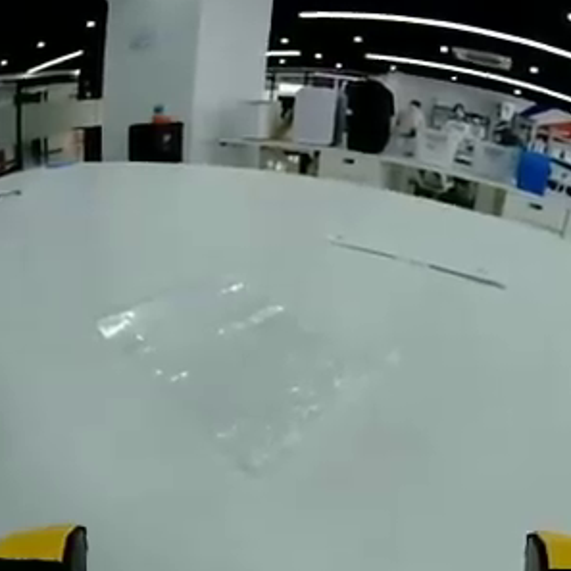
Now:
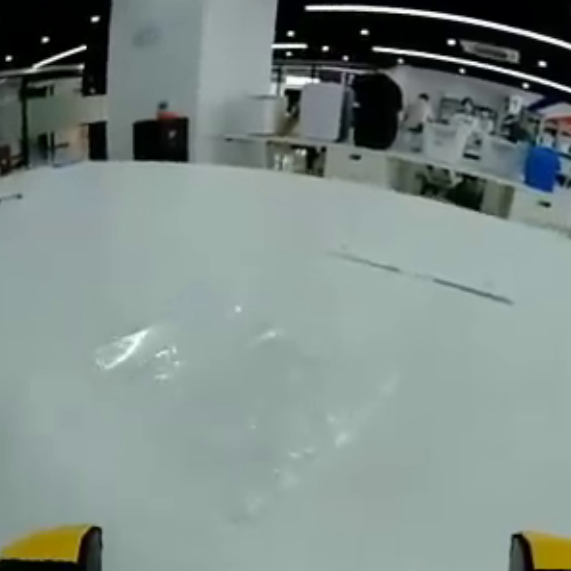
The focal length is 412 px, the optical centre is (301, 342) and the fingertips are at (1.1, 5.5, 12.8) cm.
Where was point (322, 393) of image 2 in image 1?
[321, 366]
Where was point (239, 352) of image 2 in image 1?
[237, 328]
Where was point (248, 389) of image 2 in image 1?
[247, 359]
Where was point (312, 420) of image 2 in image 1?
[312, 389]
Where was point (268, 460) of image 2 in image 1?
[268, 425]
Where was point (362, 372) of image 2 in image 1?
[361, 346]
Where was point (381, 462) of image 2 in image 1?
[382, 427]
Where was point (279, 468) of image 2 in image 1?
[280, 432]
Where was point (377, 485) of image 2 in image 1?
[379, 448]
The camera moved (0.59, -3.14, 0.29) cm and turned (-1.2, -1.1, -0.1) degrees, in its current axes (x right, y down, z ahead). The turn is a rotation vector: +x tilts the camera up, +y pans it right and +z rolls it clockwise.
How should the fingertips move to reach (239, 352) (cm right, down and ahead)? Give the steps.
In image 1: (237, 328)
Lens distortion: small
With the camera's turn undone = (237, 328) rotated by (1.2, 1.1, 0.1) degrees = (245, 319)
Parallax in y = 319 - 352 = -33 px
Pixels from centre = 319 - 342 = -23 px
Depth = (focal length × move down - pixels from centre × move ahead) / parallax = (412 × (-3.14) - (-23) × 0.29) / (-33) = (-1293.68 - (-6.67)) / (-33) = -1287.01 / (-33) = 39.0 cm
Right of the camera = (x - centre x) × depth / focal length = (239 - 301) × 39.0 / 412 = -5.9 cm
Down from the camera = (y - centre y) × depth / focal length = (352 - 342) × 39.0 / 412 = 0.9 cm
Offset = (right, down, depth) - fingertips = (-5.9, 0.9, 39.0) - (1.1, 5.5, 12.8) = (-7.0, -4.6, 26.2) cm
Between the fingers? no
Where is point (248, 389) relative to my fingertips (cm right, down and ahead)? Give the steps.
In image 1: (247, 359)
Lens distortion: small
With the camera's turn undone = (247, 359) rotated by (1.2, 1.1, 0.1) degrees = (255, 350)
Parallax in y = 350 - 389 = -39 px
Pixels from centre = 350 - 342 = 8 px
Depth = (focal length × move down - pixels from centre × move ahead) / parallax = (412 × (-3.14) - 8 × 0.29) / (-39) = (-1293.68 - 2.32) / (-39) = -1296 / (-39) = 33.2 cm
Right of the camera = (x - centre x) × depth / focal length = (248 - 301) × 33.2 / 412 = -4.3 cm
Down from the camera = (y - centre y) × depth / focal length = (389 - 342) × 33.2 / 412 = 3.8 cm
Offset = (right, down, depth) - fingertips = (-4.3, 3.8, 33.2) - (1.1, 5.5, 12.8) = (-5.4, -1.7, 20.4) cm
Between the fingers? no
